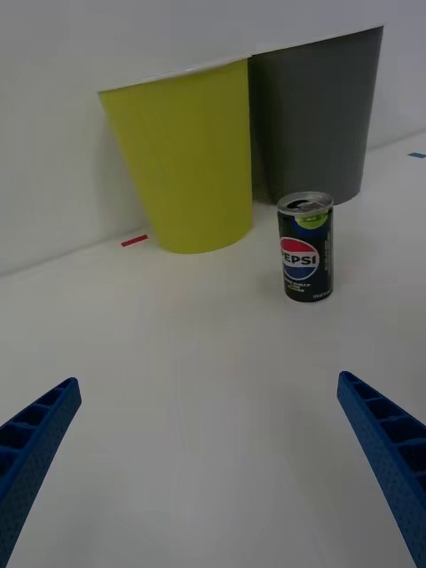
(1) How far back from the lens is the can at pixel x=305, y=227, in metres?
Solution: Roughly 0.320m from the viewpoint.
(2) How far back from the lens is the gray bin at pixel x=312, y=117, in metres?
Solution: Roughly 0.481m from the viewpoint.
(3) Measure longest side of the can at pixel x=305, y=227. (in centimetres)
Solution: It comes to about 11.2cm.
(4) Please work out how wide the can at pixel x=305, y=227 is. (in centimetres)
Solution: 4.9cm or so.
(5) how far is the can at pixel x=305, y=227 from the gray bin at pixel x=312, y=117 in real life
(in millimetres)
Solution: It's about 247mm.
